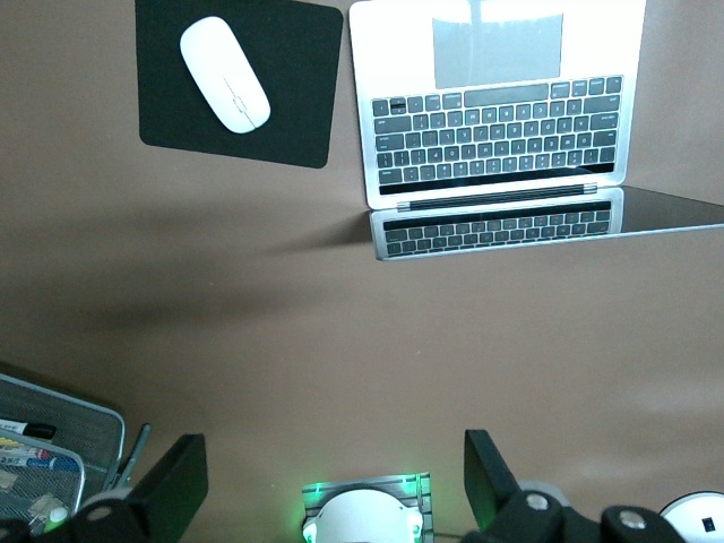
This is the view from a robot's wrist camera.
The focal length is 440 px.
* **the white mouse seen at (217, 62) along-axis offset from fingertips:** 29.2cm
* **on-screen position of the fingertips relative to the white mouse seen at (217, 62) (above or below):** Below
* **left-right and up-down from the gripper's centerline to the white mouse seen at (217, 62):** Left: 13.7cm, up: 25.0cm
